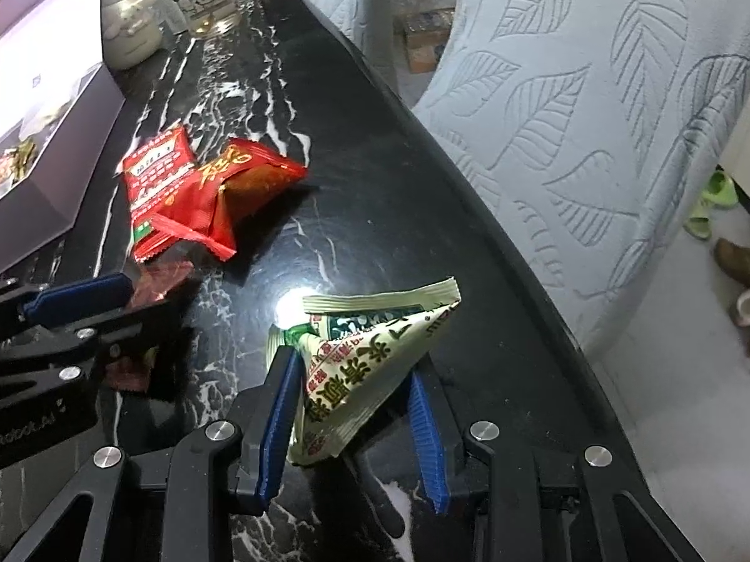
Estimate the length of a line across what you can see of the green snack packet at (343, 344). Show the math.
Actual size ~ 3.7 cm
Opposite edges: (305, 311), (395, 389)
Size in pixels = sqrt((395 - 305)**2 + (389 - 311)**2) = 119 px
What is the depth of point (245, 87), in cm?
29.2
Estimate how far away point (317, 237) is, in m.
0.175
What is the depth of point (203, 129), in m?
0.265
